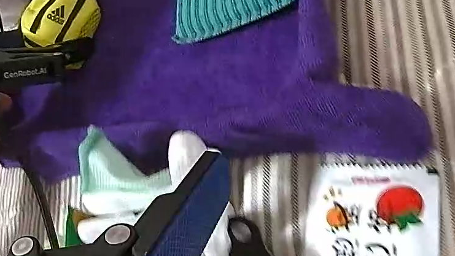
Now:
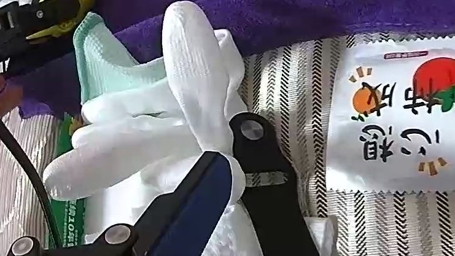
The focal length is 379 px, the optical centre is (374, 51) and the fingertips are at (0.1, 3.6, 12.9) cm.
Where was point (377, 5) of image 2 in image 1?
[347, 132]
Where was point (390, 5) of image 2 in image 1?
[358, 133]
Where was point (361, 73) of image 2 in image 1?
[333, 193]
